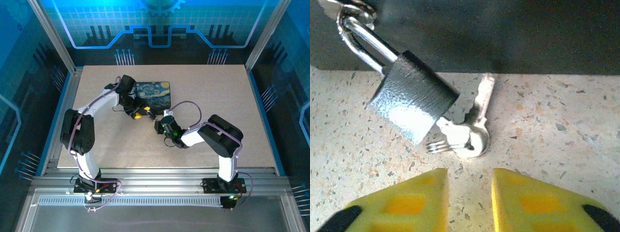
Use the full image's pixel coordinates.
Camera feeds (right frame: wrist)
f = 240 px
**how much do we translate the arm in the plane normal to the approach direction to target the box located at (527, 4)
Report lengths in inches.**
right 0.7 inches; up 2.5 inches

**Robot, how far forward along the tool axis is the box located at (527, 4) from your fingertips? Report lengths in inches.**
0.4 inches

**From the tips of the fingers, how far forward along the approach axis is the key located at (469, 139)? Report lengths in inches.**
0.7 inches

